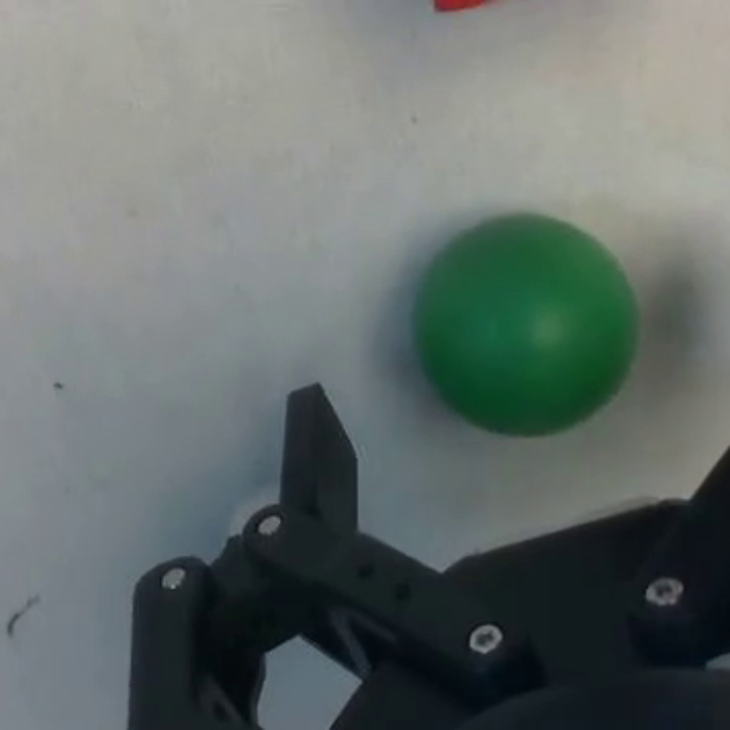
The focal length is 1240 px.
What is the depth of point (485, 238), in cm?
23.9
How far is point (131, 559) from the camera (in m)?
0.307
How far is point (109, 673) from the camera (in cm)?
33.1
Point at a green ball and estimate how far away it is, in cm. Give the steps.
Pixel: (524, 307)
Endpoints: (447, 247), (603, 403)
Apparent size = sqrt((603 - 447)**2 + (403 - 247)**2) = 221 px
True size ~ 4.3 cm
Depth = focal length * true size / apparent size = 1240 * 4.3 / 221 = 24.1 cm
